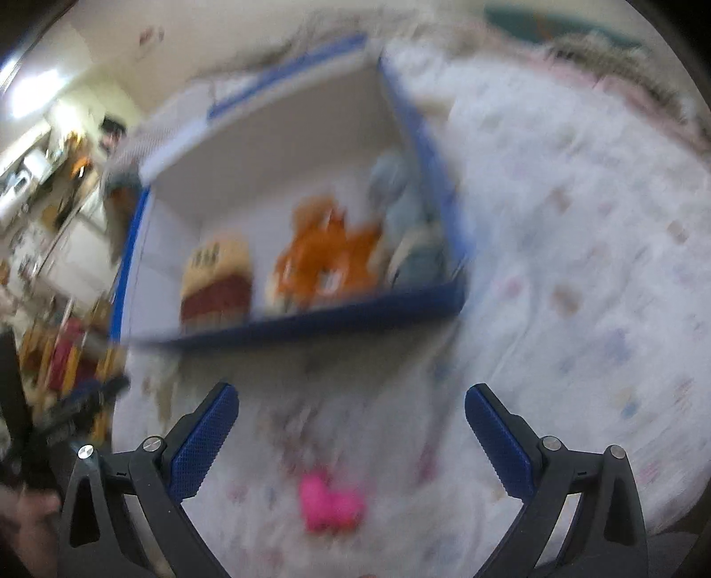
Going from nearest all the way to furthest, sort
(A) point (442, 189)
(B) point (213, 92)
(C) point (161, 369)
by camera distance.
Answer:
1. (A) point (442, 189)
2. (C) point (161, 369)
3. (B) point (213, 92)

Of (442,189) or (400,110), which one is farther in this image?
(400,110)

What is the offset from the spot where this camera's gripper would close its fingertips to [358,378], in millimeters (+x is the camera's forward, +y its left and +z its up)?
(88, -3, -20)

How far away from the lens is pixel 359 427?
0.197 m

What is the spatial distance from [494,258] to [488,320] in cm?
6.1

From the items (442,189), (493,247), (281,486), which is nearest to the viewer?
(442,189)

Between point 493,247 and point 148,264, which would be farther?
point 148,264

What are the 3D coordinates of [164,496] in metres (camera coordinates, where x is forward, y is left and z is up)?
(0.042, 0.046, -0.045)

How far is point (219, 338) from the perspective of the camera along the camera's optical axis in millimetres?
182

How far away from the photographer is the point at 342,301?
0.127 metres

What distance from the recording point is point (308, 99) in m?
0.212

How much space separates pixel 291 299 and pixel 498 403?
6.42 inches

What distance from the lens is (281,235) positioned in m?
0.300

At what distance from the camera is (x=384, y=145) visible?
28.1 centimetres

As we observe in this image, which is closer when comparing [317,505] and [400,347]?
[317,505]

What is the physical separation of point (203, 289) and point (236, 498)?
0.209 m

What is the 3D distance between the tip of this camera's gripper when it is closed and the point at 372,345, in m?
0.099

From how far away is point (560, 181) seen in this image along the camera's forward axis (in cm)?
21.4

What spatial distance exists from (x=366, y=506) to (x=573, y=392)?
0.171 meters

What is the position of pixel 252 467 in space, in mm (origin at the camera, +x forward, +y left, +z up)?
(205, 91, -142)

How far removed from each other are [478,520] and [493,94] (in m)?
0.658

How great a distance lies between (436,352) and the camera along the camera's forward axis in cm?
20.4

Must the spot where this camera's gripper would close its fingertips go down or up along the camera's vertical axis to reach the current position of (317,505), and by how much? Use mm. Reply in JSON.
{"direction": "down", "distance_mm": 94}

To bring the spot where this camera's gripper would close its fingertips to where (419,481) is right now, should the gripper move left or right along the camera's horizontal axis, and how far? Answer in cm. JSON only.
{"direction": "right", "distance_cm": 4.4}

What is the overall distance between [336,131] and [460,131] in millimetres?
192

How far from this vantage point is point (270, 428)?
0.220 m

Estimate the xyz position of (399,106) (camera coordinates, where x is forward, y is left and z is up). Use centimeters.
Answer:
(15.0, -3.2, 14.1)
